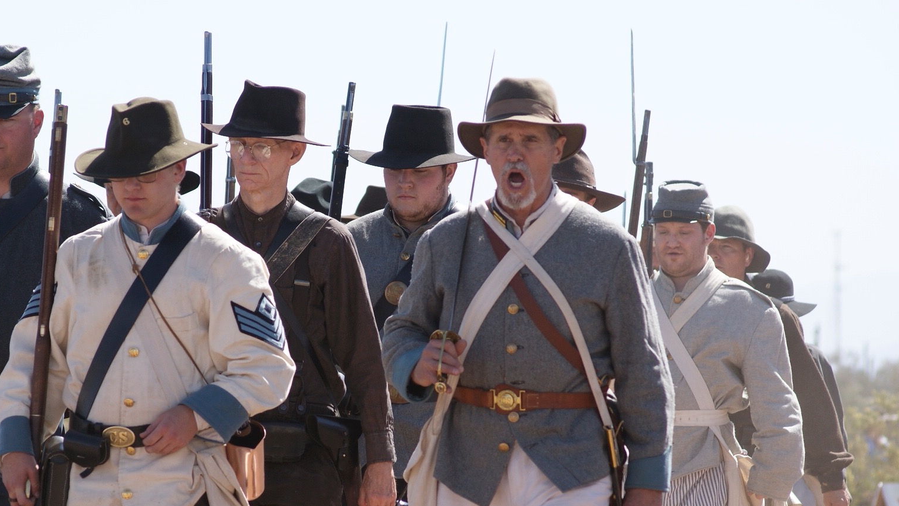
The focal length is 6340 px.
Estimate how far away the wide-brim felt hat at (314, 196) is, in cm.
1980.0
